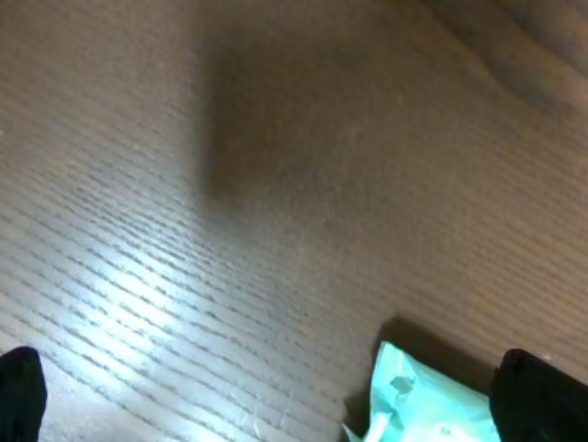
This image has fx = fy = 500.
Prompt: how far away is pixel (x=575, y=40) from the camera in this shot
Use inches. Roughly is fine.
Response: 7 in

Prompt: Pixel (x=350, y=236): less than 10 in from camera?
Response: Yes

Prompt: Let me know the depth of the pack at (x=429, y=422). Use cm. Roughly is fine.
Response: 19 cm

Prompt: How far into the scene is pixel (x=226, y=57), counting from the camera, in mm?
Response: 178 mm

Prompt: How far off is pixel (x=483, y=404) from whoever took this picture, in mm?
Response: 193 mm

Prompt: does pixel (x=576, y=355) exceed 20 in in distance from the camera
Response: No

